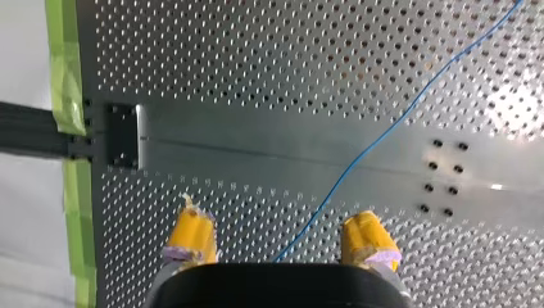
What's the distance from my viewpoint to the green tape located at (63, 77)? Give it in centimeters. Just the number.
57.5
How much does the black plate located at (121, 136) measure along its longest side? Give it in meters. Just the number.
0.095
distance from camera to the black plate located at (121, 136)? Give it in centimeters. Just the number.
57.9
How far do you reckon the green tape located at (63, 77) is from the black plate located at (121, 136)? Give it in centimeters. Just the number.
12.1
